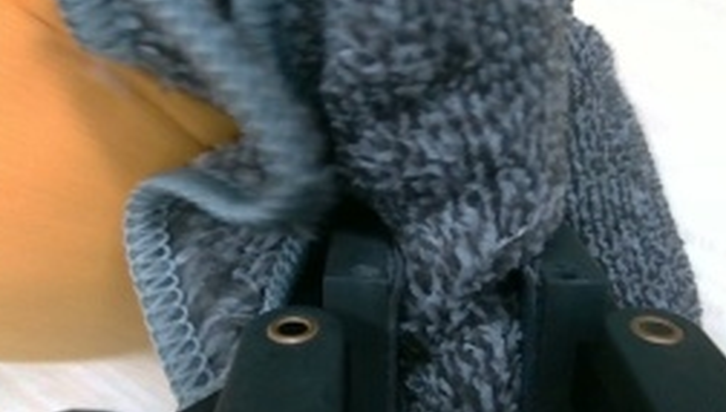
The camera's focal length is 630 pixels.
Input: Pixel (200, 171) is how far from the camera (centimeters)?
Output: 8.4 centimeters
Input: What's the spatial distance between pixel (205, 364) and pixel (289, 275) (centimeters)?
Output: 1.8 centimeters
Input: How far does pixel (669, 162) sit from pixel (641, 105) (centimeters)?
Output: 1.6 centimeters
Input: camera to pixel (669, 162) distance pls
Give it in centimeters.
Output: 14.8 centimeters
